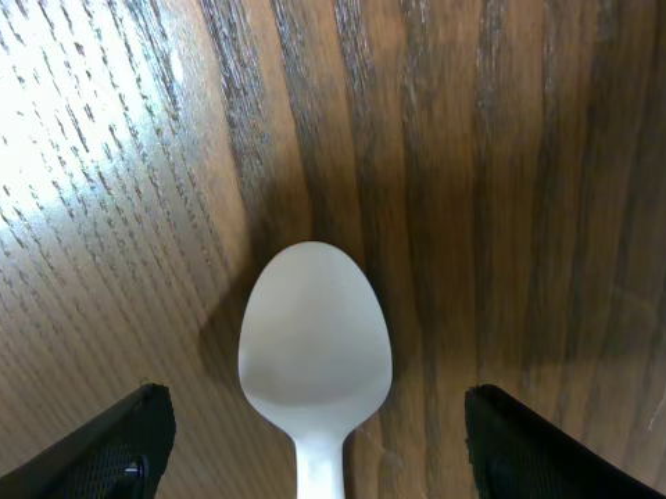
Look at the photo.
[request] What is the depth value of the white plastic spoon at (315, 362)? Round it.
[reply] 9 centimetres.
